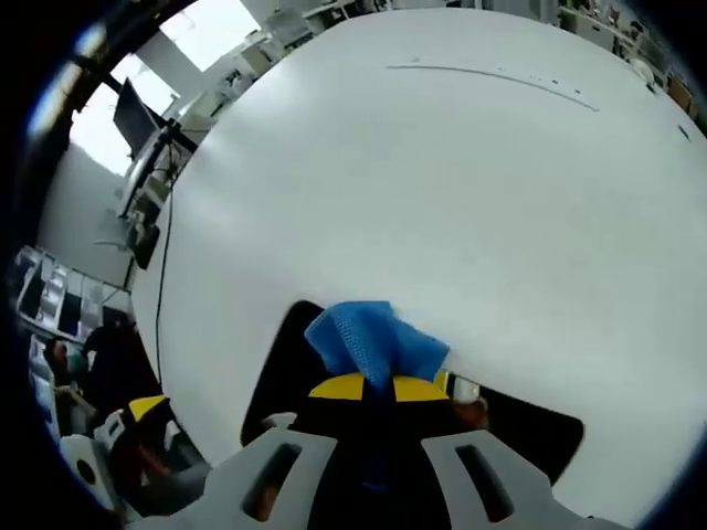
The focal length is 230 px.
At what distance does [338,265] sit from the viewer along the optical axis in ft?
0.547

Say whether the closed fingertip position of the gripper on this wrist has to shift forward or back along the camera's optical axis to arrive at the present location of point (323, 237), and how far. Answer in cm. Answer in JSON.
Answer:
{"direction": "forward", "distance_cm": 5.1}

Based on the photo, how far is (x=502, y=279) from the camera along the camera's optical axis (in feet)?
0.417

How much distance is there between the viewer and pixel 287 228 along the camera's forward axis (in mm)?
195

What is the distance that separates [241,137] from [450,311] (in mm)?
406

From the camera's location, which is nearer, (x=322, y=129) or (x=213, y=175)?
(x=322, y=129)

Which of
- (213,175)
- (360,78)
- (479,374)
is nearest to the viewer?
(479,374)

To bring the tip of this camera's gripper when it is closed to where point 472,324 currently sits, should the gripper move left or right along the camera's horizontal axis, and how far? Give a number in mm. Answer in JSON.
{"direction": "right", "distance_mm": 50}

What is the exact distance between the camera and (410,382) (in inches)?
3.79

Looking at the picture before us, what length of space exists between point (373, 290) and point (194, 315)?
0.217m

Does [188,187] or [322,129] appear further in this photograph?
[188,187]

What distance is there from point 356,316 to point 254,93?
0.601 metres

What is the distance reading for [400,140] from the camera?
0.185 meters

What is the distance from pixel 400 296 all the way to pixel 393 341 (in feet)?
0.134

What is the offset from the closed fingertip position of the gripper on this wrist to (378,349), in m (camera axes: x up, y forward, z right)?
(0.017, -0.021, -0.007)

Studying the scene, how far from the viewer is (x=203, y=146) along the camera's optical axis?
0.390 metres

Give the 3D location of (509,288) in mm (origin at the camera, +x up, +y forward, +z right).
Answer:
(-12, 124, 87)

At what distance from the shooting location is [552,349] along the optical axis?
103 mm

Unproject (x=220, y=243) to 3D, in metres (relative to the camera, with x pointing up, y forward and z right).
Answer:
(0.030, 0.228, -0.170)

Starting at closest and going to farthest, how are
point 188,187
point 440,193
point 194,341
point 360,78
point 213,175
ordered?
1. point 440,193
2. point 194,341
3. point 360,78
4. point 213,175
5. point 188,187

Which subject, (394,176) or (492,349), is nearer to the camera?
(492,349)

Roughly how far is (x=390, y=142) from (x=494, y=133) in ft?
0.316

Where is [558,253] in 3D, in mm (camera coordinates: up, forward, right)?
(11, 117, 126)

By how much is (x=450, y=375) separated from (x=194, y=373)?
259 millimetres

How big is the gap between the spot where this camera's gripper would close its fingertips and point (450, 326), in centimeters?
4.3

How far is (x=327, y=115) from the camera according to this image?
237 mm

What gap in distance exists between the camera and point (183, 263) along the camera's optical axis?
25.3cm
